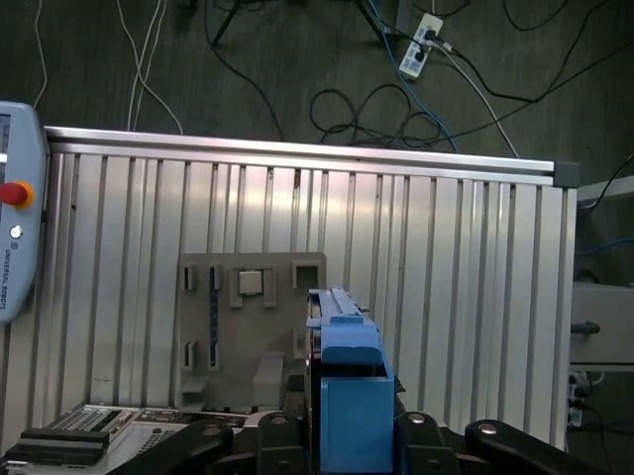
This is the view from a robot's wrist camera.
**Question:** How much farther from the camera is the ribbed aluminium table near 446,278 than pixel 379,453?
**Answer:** ~464 millimetres

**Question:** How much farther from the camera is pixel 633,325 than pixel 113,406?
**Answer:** ~502 millimetres

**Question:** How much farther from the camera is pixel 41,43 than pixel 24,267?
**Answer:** ~902 millimetres

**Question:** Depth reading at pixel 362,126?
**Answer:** ~1432 millimetres

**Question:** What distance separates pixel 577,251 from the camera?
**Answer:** ~1454 millimetres

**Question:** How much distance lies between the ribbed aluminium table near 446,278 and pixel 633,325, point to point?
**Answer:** ~836 millimetres

